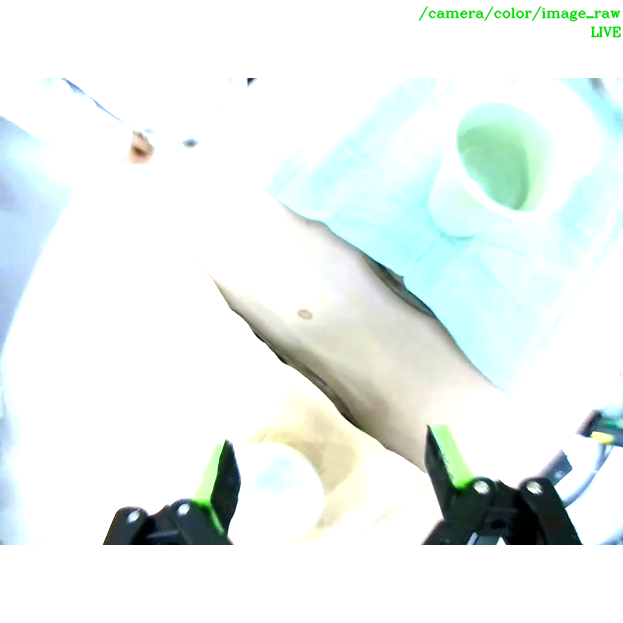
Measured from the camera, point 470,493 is 8.7 cm away.
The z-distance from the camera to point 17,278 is 149.6 cm.
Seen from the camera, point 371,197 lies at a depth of 35.2 cm.
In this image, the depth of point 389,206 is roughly 35.1 cm.
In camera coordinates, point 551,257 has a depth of 33.0 cm.
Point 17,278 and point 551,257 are 225.8 cm apart.
